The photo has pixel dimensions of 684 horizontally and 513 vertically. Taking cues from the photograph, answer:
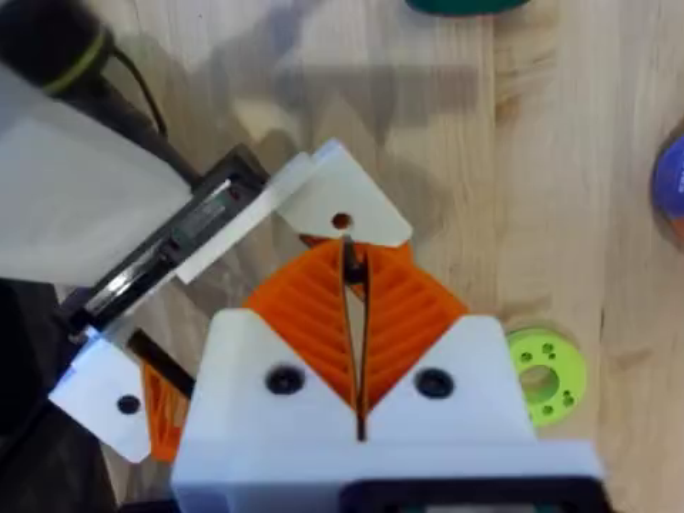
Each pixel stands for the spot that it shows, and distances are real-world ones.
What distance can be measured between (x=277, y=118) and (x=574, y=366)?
312mm

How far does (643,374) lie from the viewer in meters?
0.458

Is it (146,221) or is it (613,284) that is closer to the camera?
(146,221)

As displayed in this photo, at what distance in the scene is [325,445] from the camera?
0.121 metres

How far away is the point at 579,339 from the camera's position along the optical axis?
44.5cm

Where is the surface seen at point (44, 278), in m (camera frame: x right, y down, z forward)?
(-0.100, 0.007, 0.175)

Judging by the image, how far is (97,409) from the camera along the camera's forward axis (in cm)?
23.7

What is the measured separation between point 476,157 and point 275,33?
172 millimetres

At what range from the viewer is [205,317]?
1.413ft

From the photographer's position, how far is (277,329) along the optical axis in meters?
0.161

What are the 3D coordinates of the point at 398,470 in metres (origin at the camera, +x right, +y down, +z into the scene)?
(0.012, 0.045, 0.109)

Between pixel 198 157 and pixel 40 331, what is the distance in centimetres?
118.0

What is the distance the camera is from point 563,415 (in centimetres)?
47.0

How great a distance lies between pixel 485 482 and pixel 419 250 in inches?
12.56

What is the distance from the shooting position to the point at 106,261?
0.193 m

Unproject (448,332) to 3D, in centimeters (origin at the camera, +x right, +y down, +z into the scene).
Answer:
(3.3, 2.3, 16.1)

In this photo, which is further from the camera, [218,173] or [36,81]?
[218,173]

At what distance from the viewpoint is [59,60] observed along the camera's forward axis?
0.100 m

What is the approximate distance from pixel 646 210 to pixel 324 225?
0.310m

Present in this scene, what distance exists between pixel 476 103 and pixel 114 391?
0.302 meters

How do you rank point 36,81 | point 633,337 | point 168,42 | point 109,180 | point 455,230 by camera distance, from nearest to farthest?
point 36,81 < point 109,180 < point 168,42 < point 455,230 < point 633,337

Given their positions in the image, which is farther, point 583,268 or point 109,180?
point 583,268

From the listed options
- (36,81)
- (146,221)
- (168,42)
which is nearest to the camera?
(36,81)
